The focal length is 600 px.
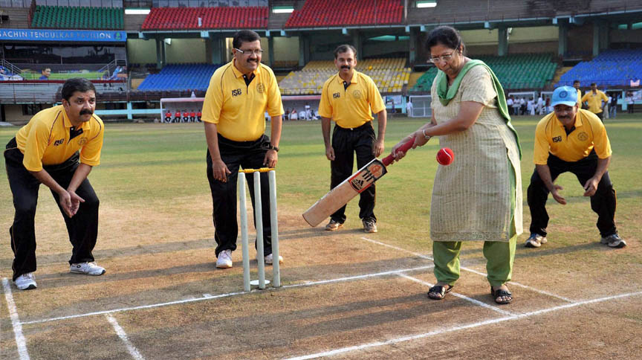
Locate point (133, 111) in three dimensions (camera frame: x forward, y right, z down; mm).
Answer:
(49531, -15506, -5619)

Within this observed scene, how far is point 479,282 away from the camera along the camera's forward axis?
5.30 metres

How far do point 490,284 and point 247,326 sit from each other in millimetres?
1997

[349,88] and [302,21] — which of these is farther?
[302,21]

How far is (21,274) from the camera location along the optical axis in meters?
5.39

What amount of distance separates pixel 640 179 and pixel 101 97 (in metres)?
45.3

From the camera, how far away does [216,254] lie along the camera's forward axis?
6102 millimetres

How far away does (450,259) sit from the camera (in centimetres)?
495

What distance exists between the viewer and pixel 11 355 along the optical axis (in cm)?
383

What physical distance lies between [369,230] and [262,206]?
1822mm

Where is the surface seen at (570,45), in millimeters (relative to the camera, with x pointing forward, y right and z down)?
(50719, 21096, -11350)

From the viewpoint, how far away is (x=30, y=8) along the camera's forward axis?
175 feet

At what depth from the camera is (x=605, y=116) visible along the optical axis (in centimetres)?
3456

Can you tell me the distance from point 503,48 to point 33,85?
39165mm

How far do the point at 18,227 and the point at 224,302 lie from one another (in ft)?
6.86

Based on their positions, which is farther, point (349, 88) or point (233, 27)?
point (233, 27)

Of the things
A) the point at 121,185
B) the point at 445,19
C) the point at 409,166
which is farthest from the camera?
the point at 445,19

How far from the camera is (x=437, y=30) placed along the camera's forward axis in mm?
4609

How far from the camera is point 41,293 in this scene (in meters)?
5.23

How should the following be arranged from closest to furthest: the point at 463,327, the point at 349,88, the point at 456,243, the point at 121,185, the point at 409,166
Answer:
the point at 463,327, the point at 456,243, the point at 349,88, the point at 121,185, the point at 409,166

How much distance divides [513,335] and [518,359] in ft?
1.31

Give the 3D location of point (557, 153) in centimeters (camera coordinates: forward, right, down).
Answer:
(663, 262, -29)
